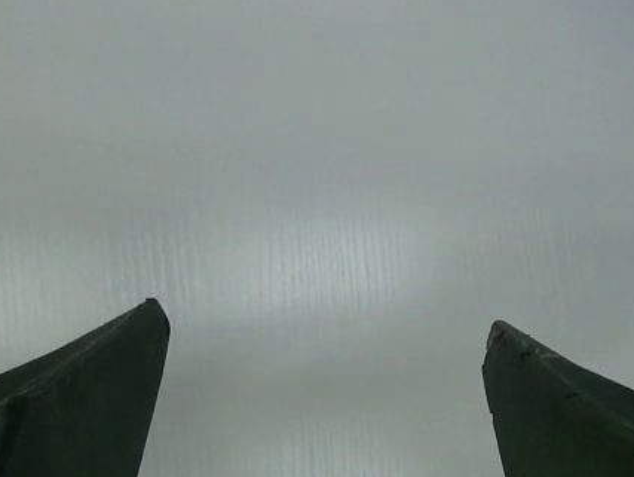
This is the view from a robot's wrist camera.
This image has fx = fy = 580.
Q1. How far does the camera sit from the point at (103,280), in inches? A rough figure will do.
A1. 10

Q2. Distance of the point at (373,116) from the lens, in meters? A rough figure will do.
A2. 0.32

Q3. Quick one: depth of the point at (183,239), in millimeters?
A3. 274

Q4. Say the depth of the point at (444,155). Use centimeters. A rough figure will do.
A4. 33

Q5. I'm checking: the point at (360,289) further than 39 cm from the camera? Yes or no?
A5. no

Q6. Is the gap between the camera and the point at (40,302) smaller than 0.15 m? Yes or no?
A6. no

